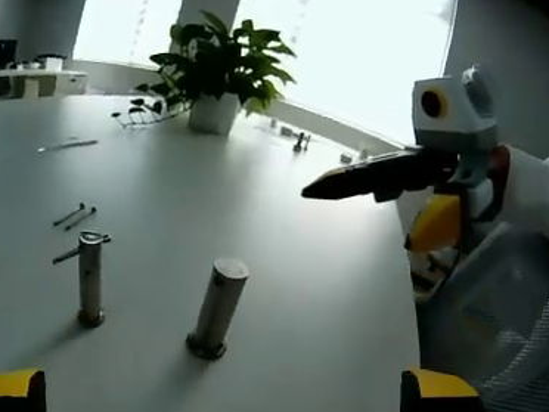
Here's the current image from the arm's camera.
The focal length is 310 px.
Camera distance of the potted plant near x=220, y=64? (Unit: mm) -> Its depth is about 782 mm.
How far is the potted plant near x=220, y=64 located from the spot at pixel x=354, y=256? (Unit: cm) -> Best guess: 63.5 cm.
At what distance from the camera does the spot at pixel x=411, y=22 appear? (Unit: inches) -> Approximately 76.5 in.
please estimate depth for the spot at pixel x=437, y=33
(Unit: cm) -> About 189.6 cm.
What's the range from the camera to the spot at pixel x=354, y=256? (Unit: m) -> 0.407 m or so.
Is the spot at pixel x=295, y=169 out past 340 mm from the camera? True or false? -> True.
